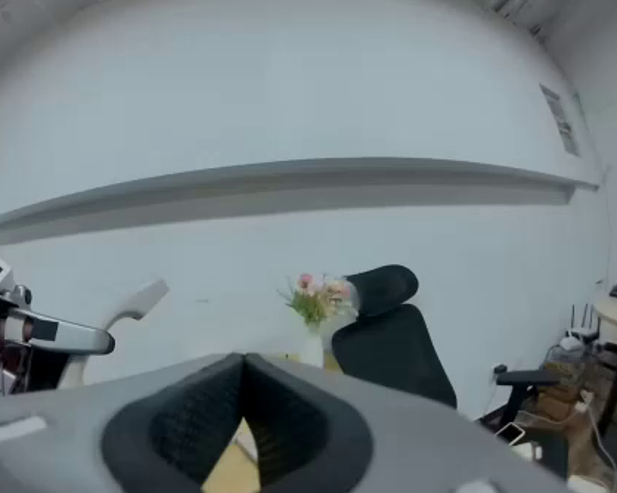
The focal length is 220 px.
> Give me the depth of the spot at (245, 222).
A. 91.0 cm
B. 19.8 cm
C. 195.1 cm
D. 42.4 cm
A
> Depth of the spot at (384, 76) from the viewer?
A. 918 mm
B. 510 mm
A
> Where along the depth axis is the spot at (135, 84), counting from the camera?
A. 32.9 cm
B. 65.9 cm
B
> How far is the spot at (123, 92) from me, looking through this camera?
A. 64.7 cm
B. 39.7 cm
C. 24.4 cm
A
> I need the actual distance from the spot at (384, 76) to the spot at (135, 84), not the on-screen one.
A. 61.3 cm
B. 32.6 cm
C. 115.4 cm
C
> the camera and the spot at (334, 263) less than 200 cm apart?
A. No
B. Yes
B
